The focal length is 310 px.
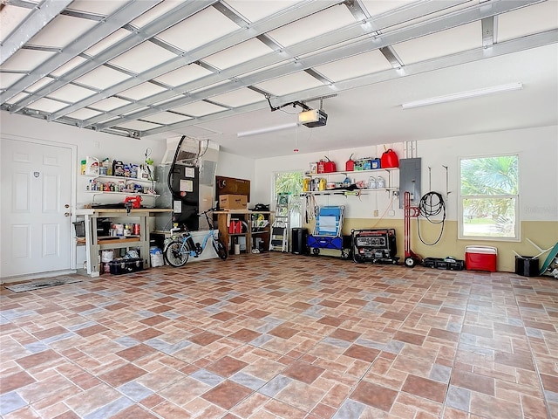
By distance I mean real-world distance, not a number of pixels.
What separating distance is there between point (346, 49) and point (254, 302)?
9.99 ft

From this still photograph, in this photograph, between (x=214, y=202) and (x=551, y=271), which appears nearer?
(x=551, y=271)

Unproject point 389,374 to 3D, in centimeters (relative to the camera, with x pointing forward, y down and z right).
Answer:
(225, 119, 80)

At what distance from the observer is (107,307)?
12.4ft

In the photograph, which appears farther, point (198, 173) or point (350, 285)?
point (198, 173)

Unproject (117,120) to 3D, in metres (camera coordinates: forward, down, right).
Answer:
(5.52, -1.56, -2.85)

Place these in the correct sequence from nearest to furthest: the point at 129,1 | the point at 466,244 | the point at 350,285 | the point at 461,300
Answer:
the point at 129,1 → the point at 461,300 → the point at 350,285 → the point at 466,244

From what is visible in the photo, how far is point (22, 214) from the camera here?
5.19 metres

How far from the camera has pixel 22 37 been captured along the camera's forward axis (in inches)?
104

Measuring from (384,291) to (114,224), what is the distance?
516cm

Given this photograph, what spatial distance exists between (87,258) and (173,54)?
4.09 metres

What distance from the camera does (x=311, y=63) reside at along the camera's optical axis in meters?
3.15

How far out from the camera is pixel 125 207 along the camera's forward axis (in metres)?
5.95

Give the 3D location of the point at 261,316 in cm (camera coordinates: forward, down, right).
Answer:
(347, 119, -19)

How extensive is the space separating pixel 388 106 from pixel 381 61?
1.74m

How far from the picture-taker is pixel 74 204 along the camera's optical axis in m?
5.83

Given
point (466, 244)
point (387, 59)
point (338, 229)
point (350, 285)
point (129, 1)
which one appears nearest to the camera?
point (129, 1)

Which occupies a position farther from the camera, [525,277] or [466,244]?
[466,244]

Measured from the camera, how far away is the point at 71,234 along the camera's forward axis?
580 cm

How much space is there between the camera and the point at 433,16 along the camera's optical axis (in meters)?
2.48

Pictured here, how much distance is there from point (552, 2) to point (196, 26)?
9.04 feet

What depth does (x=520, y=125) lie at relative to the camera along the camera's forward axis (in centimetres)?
586

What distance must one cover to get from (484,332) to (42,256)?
21.6 feet
